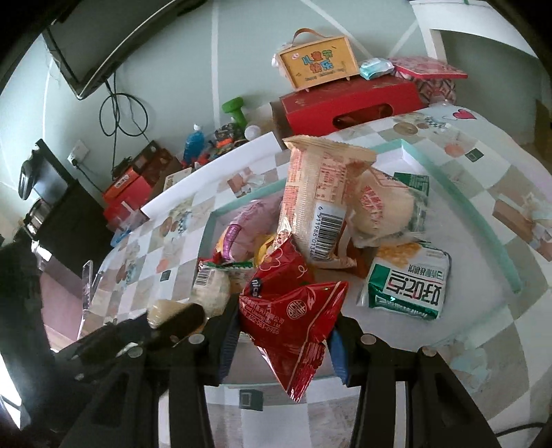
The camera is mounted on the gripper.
- What distance separates the green-white packet at (407,286) from the red snack packet at (290,303)?
- 8.8 cm
- Find the depth of the tall orange noodle packet at (317,193).
- 12.4 cm
- Which lies at a shorter distance from the camera: the red snack packet at (290,303) or the red box at (348,100)?
- the red snack packet
- Distance of the green-white packet at (407,286) from the lens?
- 12.5 cm
- Give the depth of the bun packet at (383,207) relative to the camera.
- 11.8 cm
- Tell me which of pixel (366,171) and the pink packet at (242,221) is more distant from the lens.
- the pink packet at (242,221)
- Please compare the white board at (214,176) and pixel (437,138) and say which is nearer to the camera.
- pixel (437,138)
